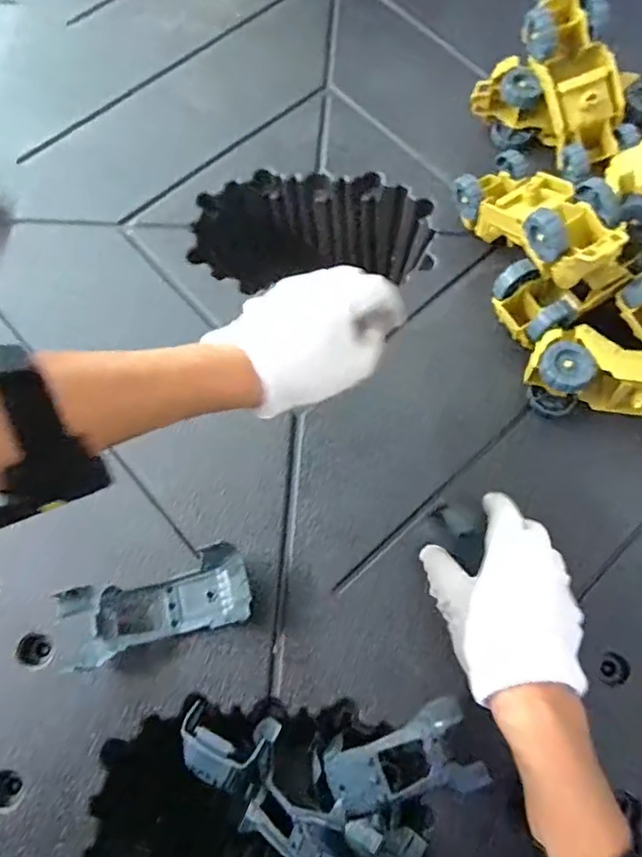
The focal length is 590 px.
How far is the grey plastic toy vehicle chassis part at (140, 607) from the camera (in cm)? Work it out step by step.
Edge pixels: (58, 618), (245, 561)
Actual size ≈ 14.6 cm
Apparent size = √((245 - 58)² + (618 - 561)²) = 195 px
Distance from the camera = focal length × actual size / apparent size = 590 × 14.6 / 195 = 44.2 cm
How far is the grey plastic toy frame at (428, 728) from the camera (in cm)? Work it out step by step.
Edge pixels: (323, 777), (463, 717)
Actual size ≈ 10.7 cm
Apparent size = √((463 - 323)² + (777 - 717)²) = 152 px
Distance from the camera = focal length × actual size / apparent size = 590 × 10.7 / 152 = 41.5 cm
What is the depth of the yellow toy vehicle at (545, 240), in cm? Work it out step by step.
Edge pixels: (463, 175), (623, 272)
Actual size ≈ 15.5 cm
Apparent size = √((623 - 463)² + (272 - 175)²) = 187 px
Distance from the camera = focal length × actual size / apparent size = 590 × 15.5 / 187 = 48.9 cm
